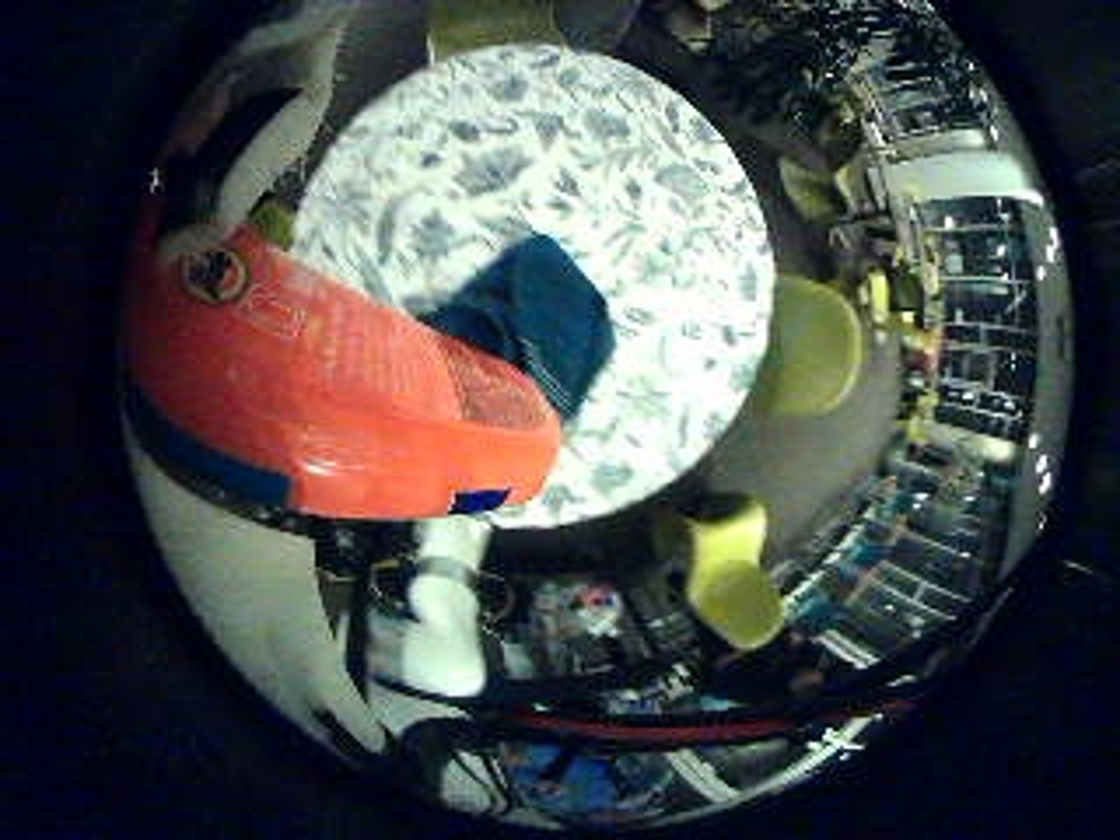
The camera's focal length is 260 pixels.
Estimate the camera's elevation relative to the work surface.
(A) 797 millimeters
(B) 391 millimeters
B
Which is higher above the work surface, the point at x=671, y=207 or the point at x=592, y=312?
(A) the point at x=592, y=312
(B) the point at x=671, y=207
A
